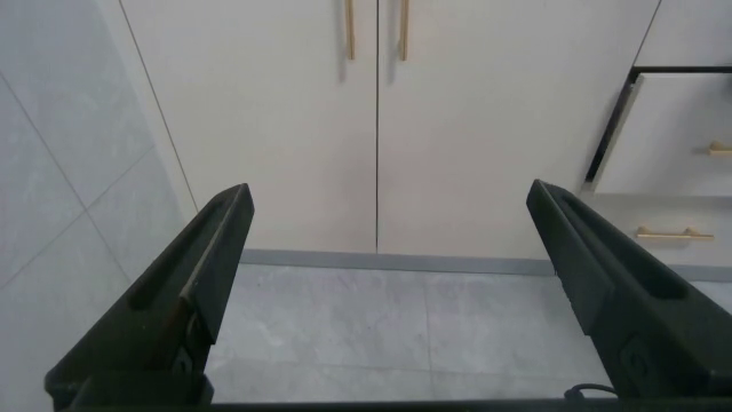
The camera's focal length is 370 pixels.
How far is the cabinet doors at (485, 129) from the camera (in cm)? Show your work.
True size ≈ 40.3 cm
Edge pixels: (380, 129), (603, 129)
Size in the image = 603 - 380 = 223 px
Depth = focal length × true size / size in the image = 370 × 40.3 / 223 = 66.9 cm
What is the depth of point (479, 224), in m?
0.832
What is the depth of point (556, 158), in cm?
71.1
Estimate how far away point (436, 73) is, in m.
0.622
